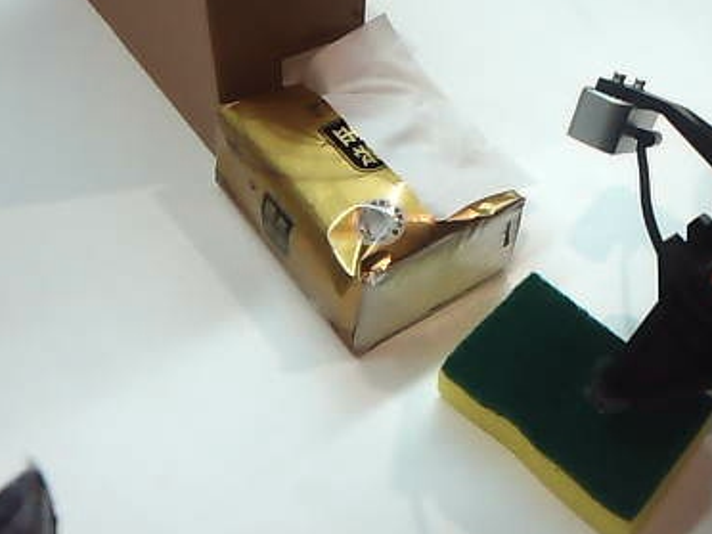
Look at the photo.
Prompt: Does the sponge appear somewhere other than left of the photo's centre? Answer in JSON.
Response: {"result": "yes"}

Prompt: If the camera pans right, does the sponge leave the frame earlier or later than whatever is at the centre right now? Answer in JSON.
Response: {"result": "later"}

